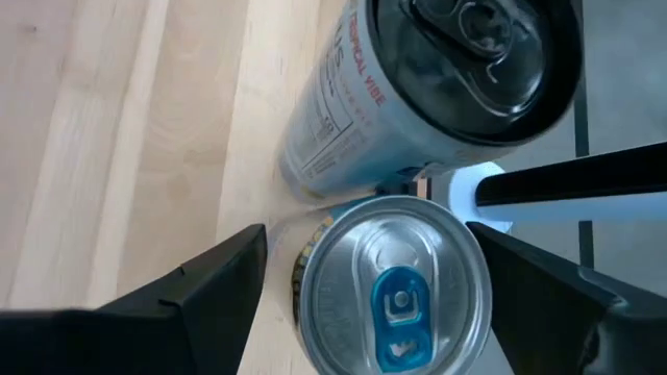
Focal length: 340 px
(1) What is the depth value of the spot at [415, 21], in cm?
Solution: Roughly 7.1 cm from the viewpoint.
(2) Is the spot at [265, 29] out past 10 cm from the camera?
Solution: Yes
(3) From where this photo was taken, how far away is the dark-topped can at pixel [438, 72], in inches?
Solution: Maybe 2.7 in.
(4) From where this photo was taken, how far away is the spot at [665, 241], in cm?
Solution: Its depth is about 145.1 cm.
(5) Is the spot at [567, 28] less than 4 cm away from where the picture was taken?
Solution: No
